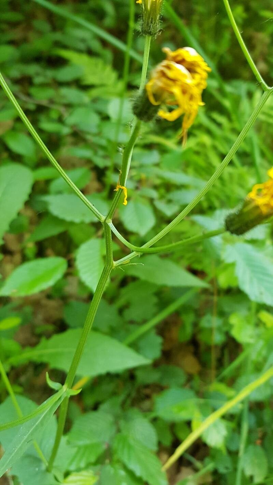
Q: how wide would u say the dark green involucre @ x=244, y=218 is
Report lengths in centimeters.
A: 0.7 cm.
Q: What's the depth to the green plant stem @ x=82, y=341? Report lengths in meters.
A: 0.142 m.
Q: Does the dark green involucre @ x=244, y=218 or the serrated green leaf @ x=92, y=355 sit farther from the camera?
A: The serrated green leaf.
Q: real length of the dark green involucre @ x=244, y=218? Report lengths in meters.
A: 0.012 m.
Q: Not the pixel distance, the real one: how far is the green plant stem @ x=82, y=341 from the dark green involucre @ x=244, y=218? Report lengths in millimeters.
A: 60 mm.
